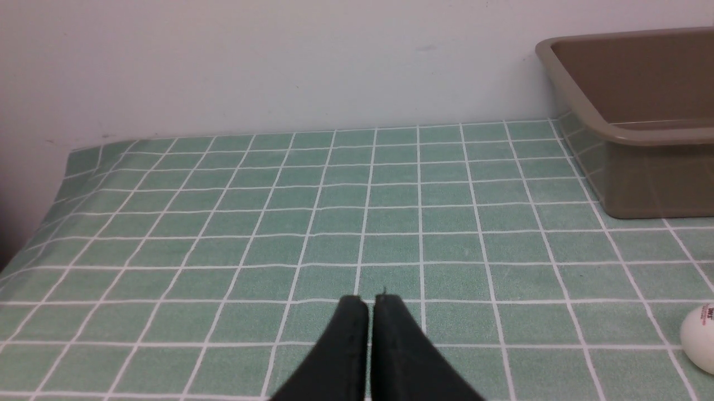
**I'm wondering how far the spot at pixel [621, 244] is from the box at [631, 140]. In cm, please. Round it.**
9 cm

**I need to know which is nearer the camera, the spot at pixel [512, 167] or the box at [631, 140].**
the box at [631, 140]

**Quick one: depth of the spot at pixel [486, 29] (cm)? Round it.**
51 cm

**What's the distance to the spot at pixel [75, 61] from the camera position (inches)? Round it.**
22 in

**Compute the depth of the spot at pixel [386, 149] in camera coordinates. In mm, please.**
539 mm

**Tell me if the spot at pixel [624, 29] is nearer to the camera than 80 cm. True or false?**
true

